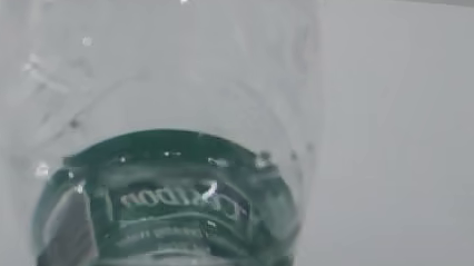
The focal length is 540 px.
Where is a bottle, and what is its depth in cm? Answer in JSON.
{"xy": [157, 105], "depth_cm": 28.4}
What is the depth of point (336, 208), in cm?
22.3
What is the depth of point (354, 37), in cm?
33.1
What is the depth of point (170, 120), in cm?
27.4
